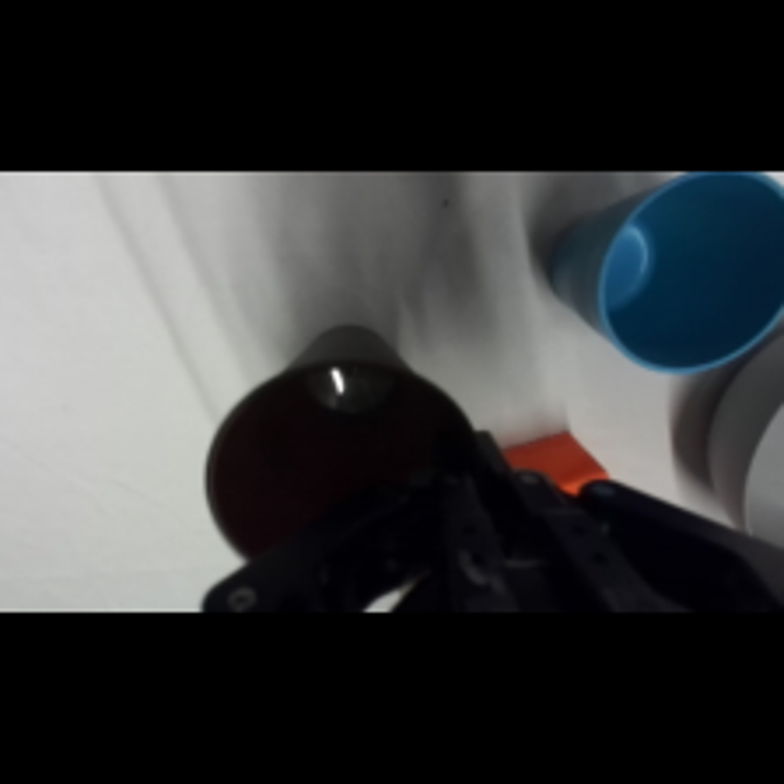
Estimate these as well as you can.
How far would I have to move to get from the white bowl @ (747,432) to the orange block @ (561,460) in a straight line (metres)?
0.094 m

